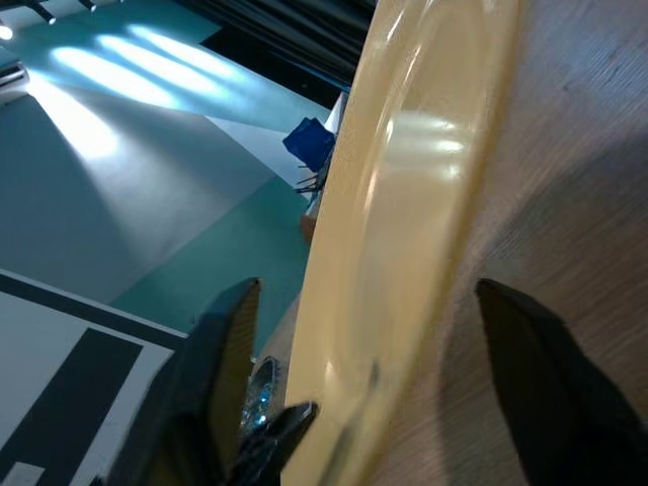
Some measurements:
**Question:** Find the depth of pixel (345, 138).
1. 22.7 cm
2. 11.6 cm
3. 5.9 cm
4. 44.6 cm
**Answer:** 1. 22.7 cm

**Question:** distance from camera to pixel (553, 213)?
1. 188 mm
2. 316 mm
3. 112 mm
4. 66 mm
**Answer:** 1. 188 mm

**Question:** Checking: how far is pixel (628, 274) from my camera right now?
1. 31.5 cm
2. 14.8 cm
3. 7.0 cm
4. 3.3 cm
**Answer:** 2. 14.8 cm

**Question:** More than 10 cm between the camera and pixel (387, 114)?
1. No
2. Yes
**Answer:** 2. Yes

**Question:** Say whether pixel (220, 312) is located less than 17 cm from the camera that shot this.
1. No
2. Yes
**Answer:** 2. Yes

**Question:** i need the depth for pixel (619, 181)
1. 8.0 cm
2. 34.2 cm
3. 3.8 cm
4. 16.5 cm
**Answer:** 4. 16.5 cm

